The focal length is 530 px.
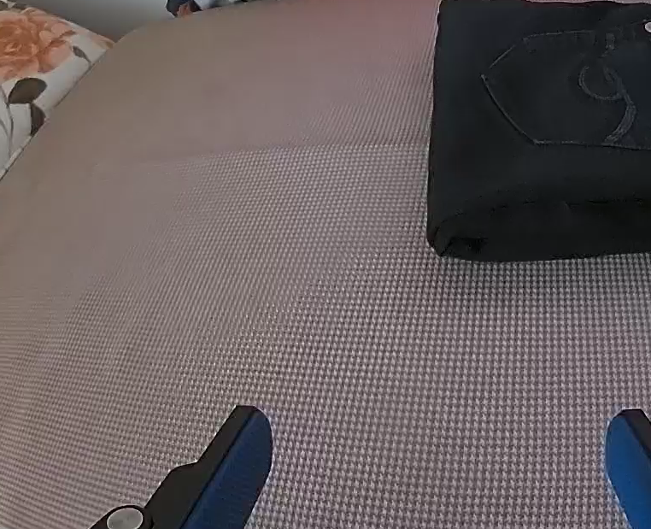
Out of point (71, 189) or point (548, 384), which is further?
point (71, 189)

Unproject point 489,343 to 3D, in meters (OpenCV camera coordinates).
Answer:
(0.069, 0.034, 0.215)

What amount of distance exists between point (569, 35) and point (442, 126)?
0.402 ft

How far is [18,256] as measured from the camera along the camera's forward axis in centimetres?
35.7

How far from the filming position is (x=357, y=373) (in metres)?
0.224

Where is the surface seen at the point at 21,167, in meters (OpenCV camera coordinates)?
(-0.301, -0.093, 0.449)

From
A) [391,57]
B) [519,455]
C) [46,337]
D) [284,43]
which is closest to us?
[519,455]

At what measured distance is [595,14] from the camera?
29.2 centimetres

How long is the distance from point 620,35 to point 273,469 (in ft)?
1.044

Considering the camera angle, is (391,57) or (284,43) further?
(284,43)

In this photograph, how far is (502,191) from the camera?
0.219 metres

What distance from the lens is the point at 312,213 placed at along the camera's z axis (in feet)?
0.962

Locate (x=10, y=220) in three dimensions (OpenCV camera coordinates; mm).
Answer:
(-273, -38, 395)

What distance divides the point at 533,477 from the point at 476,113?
0.185 meters

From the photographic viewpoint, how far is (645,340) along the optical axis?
19.2 cm

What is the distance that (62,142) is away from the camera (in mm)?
449

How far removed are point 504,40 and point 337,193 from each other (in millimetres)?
144

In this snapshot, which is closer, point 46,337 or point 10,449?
point 10,449

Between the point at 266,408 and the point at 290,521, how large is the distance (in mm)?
52

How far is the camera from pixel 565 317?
211 millimetres

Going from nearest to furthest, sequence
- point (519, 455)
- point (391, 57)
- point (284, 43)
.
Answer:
point (519, 455) < point (391, 57) < point (284, 43)

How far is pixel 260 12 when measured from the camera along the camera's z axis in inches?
19.83

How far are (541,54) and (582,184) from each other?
124 mm
